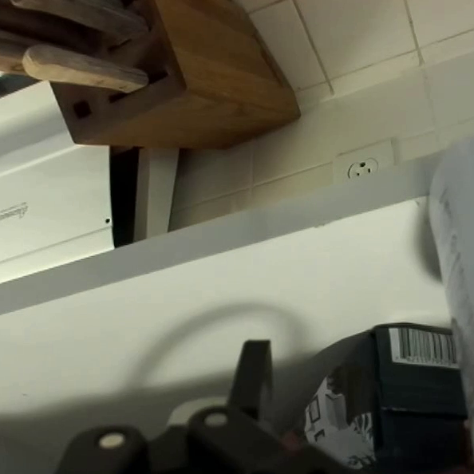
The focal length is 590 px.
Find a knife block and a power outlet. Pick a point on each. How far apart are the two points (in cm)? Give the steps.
Knife block: at (215, 99), depth ≈ 50.4 cm
Power outlet: at (365, 159), depth ≈ 65.4 cm
Offset across the image ≈ 14.1 cm
Depth offset = 65.4 − 50.4 = 15.0 cm
Total distance = √(offset across the image² + depth offset²) = √(14.1² + 15.0²) = 20.6 cm
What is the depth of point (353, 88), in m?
0.720
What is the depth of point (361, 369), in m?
0.261
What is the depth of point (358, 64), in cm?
70.0
